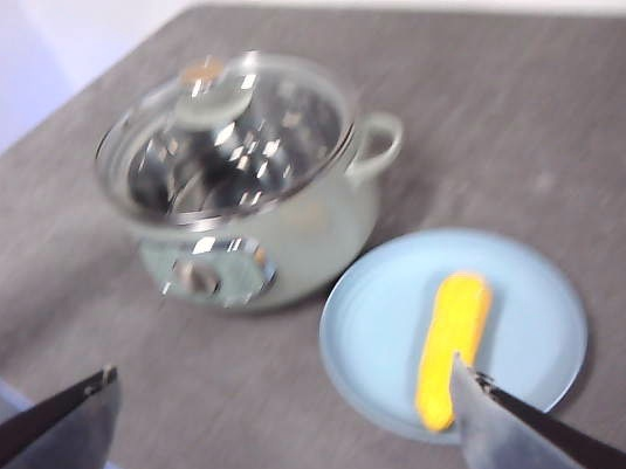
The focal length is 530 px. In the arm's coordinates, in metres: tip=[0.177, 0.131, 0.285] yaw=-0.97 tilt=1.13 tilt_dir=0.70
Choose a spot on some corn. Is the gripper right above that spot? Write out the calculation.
Corn: pixel (453, 344)
Where the gripper would land: below the image
Gap right in the image ≈ 0.079 m
Gap up in the image ≈ 0.161 m
Image right, in the arm's axes = (cos(yaw), sin(yaw)) = (cos(-0.97), sin(-0.97)) = (0.565, -0.825)
Image up, in the arm's axes = (-sin(yaw), cos(yaw)) = (0.825, 0.565)
Move = gap right × image right + gap up × image up = 0.079 × (0.565, -0.825) + 0.161 × (0.825, 0.565) = (0.177, 0.026) m
Goal = tip + move = (0.177, 0.131) + (0.177, 0.026) = (0.354, 0.157) m
Length of the move = √(0.177² + 0.026²) = 0.179 m
Lined up (within 0.02 m)? 0.179 ≥ 0.02, so no
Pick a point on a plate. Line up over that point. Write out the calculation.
Plate: pixel (373, 339)
Where the gripper would land: below the image
Gap right in the image ≈ 0.022 m
Gap up in the image ≈ 0.196 m
Image right, in the arm's axes = (cos(yaw), sin(yaw)) = (cos(-0.97), sin(-0.97)) = (0.565, -0.825)
Image up, in the arm's axes = (-sin(yaw), cos(yaw)) = (0.825, 0.565)
Move = gap right × image right + gap up × image up = 0.022 × (0.565, -0.825) + 0.196 × (0.825, 0.565) = (0.174, 0.093) m
Goal = tip + move = (0.177, 0.131) + (0.174, 0.093) = (0.351, 0.224) m
Length of the move = √(0.174² + 0.093²) = 0.197 m
Lined up before moving (within 0.02 m)? 0.197 ≥ 0.02, so no
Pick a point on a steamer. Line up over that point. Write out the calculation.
Steamer: pixel (255, 177)
Where the gripper would land: below the image
Gap right in the image ≈ -0.078 m
Gap up in the image ≈ 0.388 m
Image right, in the arm's axes = (cos(yaw), sin(yaw)) = (cos(-0.97), sin(-0.97)) = (0.565, -0.825)
Image up, in the arm's axes = (-sin(yaw), cos(yaw)) = (0.825, 0.565)
Move = gap right × image right + gap up × image up = -0.078 × (0.565, -0.825) + 0.388 × (0.825, 0.565) = (0.276, 0.284) m
Goal = tip + move = (0.177, 0.131) + (0.276, 0.284) = (0.453, 0.415) m
Length of the move = √(0.276² + 0.284²) = 0.396 m
Lined up before moving (within 0.02 m)? 0.396 ≥ 0.02, so no
